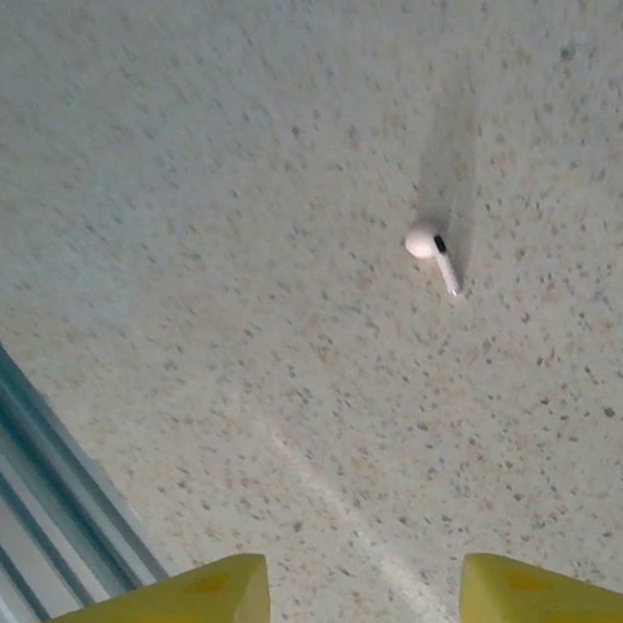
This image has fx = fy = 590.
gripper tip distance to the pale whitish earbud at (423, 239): 16.0 cm.
